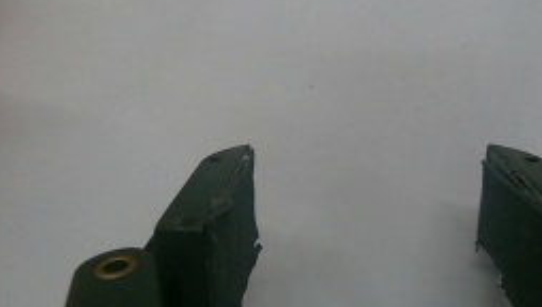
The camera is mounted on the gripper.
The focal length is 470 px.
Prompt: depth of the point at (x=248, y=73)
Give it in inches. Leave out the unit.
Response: 6.2

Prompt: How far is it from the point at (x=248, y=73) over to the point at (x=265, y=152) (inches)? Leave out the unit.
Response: 1.3

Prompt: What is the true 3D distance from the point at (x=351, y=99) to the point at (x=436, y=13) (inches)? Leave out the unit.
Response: 1.8

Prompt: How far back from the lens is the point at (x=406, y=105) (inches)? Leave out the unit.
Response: 5.4

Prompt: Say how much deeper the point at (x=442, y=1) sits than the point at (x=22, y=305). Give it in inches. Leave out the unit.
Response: 0.8

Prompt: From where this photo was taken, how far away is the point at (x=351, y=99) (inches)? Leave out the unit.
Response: 5.6

